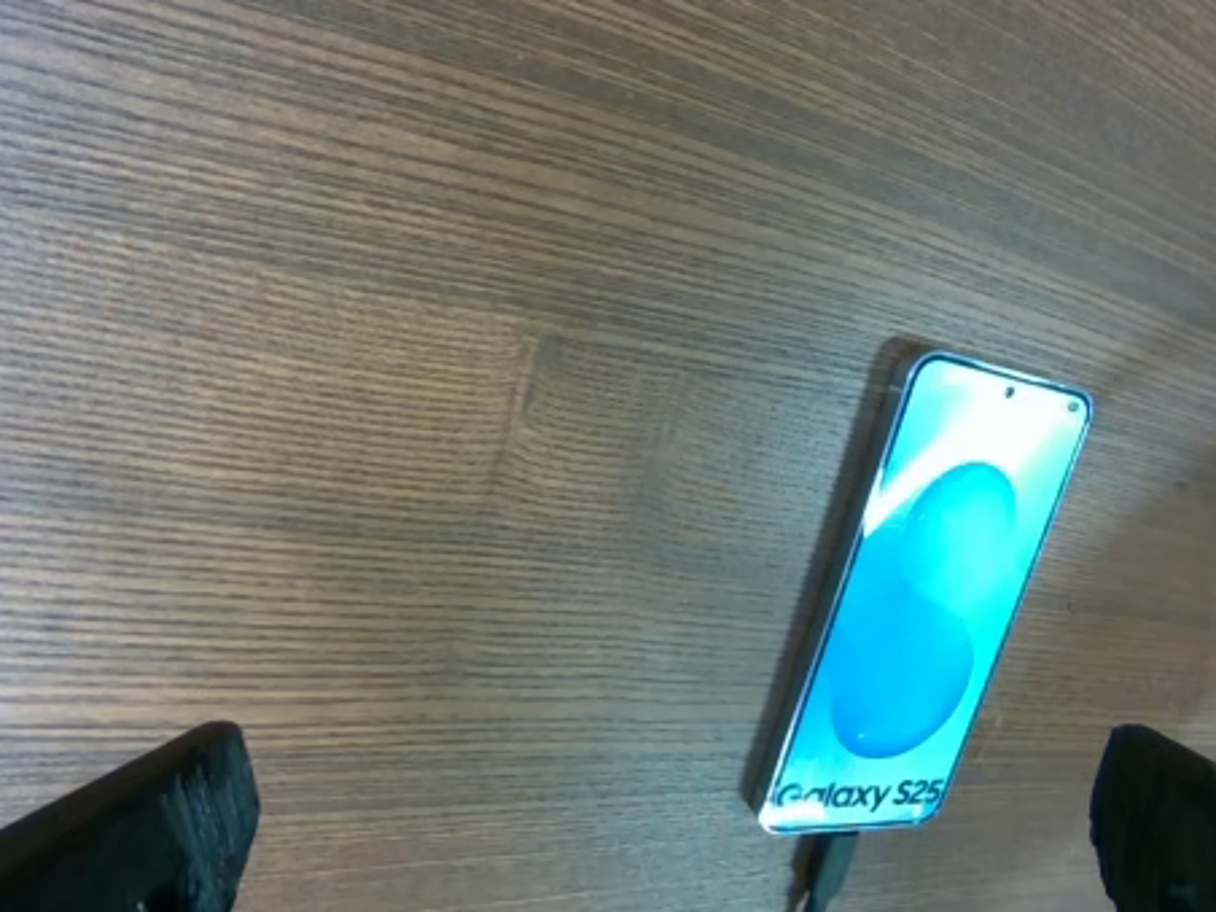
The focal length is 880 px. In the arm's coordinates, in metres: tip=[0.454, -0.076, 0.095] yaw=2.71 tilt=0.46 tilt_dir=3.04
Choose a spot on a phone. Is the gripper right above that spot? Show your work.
Phone: pixel (991, 423)
Spot straight below the gripper: (470, 478)
Offset right in the image ≈ 0.137 m
Offset up in the image ≈ 0.001 m
Image right, in the arm's axes = (cos(yaw), sin(yaw)) = (cos(2.71), sin(2.71)) = (-0.908, 0.418)
Image up, in the arm's axes = (-sin(yaw), cos(yaw)) = (-0.418, -0.908)
Move = offset right × image right + offset up × image up = 0.137 × (-0.908, 0.418) + 0.001 × (-0.418, -0.908) = (-0.125, 0.056) m
Goal = tip + move = (0.454, -0.076) + (-0.125, 0.056) = (0.329, -0.020) m
Distance to move = √((-0.125)² + 0.056²) = 0.137 m
Lined up (within 0.02 m)? 0.137 ≥ 0.02, so no
